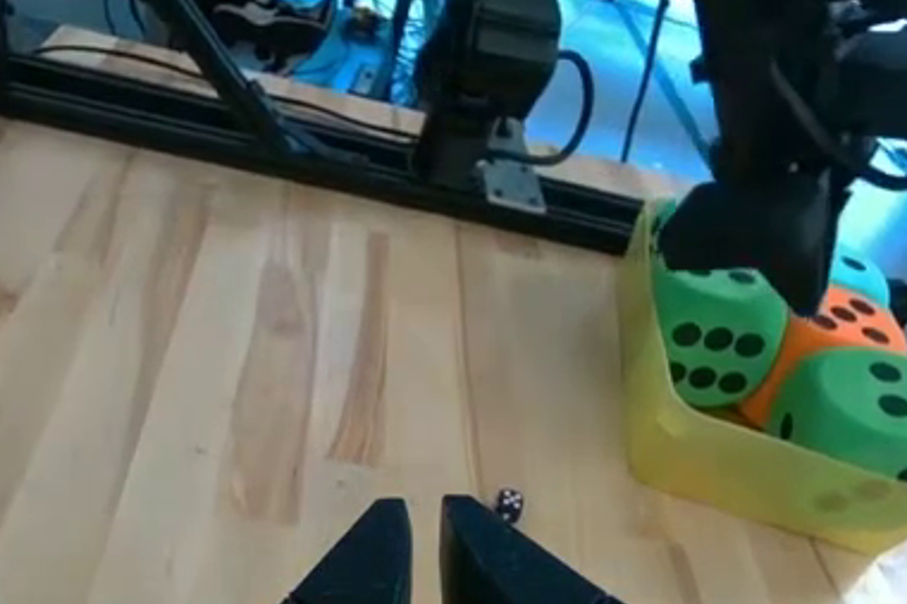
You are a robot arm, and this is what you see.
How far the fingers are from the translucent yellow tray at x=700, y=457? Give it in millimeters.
389 mm
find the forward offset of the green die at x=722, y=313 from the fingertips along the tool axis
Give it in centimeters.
36.5 cm
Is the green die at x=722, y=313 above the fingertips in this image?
yes
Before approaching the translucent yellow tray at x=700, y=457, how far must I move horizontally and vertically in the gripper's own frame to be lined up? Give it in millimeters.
right: 184 mm, then down: 129 mm
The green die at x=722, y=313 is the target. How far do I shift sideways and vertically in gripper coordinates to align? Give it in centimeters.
right: 20.5 cm, then down: 5.5 cm
